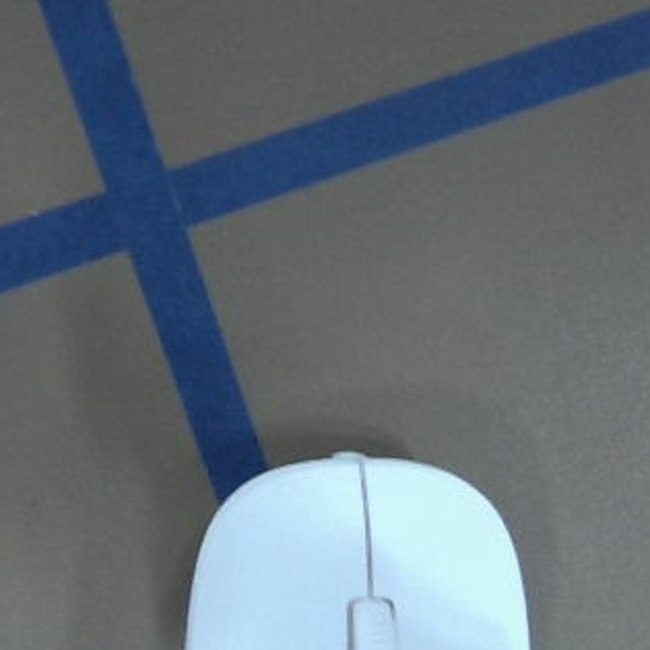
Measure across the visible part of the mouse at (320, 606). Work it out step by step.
Real size ≈ 5.2 cm
Edges: (188, 606), (527, 606)
Size in pixels = 527 - 188 = 339 px
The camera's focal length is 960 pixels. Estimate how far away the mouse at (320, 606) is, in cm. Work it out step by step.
Depth = focal length * real size / size in pixels = 960 * 5.2 / 339 = 14.7 cm
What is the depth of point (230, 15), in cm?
15.8
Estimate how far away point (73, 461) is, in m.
0.16
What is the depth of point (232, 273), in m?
0.16
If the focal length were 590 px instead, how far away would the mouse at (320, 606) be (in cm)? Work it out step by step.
Depth = focal length * real size / size in pixels = 590 * 5.2 / 339 = 9.1 cm
